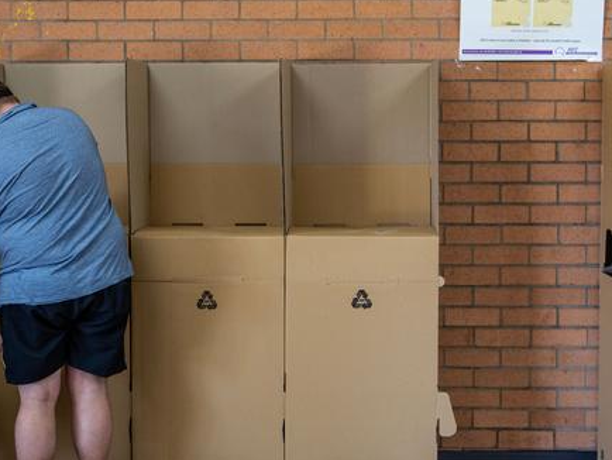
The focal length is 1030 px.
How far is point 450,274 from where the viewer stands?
12.6 ft

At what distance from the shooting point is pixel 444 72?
378 cm

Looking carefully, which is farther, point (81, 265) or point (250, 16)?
point (250, 16)

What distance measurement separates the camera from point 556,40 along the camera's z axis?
12.4 ft

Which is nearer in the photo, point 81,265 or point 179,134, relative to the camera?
point 81,265

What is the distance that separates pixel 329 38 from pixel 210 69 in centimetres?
46

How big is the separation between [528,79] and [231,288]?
1.36 metres

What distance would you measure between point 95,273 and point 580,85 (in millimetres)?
1923

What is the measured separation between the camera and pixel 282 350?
3.39m

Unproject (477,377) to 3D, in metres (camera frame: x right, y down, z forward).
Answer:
(0.64, 0.55, 3.88)

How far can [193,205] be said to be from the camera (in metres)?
3.69

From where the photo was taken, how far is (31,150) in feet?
9.51

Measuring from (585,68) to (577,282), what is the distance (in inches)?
31.0

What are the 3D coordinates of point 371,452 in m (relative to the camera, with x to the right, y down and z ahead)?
(0.22, 0.74, 3.44)

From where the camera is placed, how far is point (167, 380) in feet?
11.2

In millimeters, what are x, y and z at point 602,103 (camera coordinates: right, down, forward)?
(1082, -462, 3799)

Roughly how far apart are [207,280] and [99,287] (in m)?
0.45

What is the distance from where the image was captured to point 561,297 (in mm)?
3859

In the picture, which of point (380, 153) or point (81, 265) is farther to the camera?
point (380, 153)

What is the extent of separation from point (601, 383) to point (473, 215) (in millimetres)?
760

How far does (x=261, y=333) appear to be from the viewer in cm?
339
